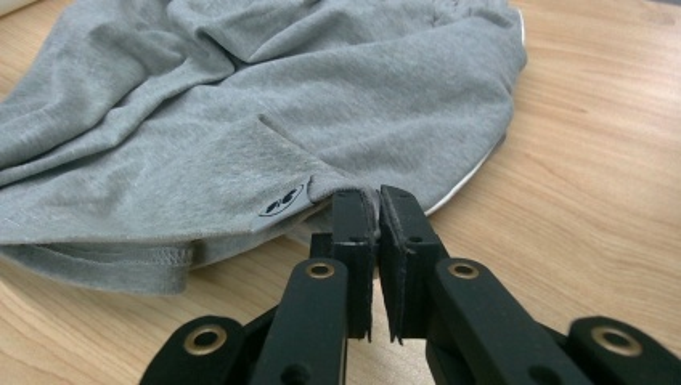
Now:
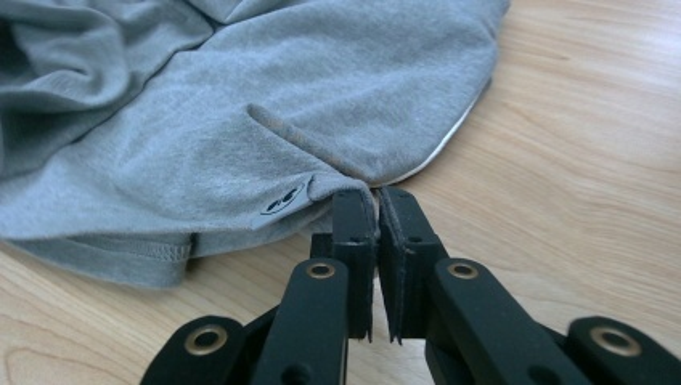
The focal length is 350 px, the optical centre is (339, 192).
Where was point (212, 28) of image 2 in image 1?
[234, 66]
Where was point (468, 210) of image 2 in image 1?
[496, 264]
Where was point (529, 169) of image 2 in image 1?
[554, 223]
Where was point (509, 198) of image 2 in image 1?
[537, 252]
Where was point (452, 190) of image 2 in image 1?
[479, 242]
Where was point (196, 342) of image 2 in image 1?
on the gripper
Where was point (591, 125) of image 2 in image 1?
[614, 180]
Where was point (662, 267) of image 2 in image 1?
out of view
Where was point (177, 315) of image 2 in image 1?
hidden
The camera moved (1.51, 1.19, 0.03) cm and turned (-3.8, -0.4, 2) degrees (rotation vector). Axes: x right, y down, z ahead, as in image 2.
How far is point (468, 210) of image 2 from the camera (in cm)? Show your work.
Same point in image 1: (496, 264)
Lens distortion: small
Corrected for the turn = (496, 264) rotated by (3.8, 0.4, -2) degrees = (499, 235)
Disparity in x = 499 - 468 = 31 px
Pixels from centre = 499 - 339 = 160 px
Depth = (focal length × move right - pixels from centre × move ahead) / disparity = (350 × 1.51 - 160 × 0.03) / 31 = (528.5 - 4.8) / 31 = 523.7 / 31 = 16.9 cm
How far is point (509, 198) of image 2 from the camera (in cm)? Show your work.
Same point in image 1: (537, 252)
Lens distortion: small
Corrected for the turn = (537, 252) rotated by (3.8, 0.4, -2) degrees = (540, 222)
Disparity in x = 540 - 509 = 31 px
Pixels from centre = 540 - 339 = 201 px
Depth = (focal length × move right - pixels from centre × move ahead) / disparity = (350 × 1.51 - 201 × 0.03) / 31 = (528.5 - 6.03) / 31 = 522.47 / 31 = 16.9 cm
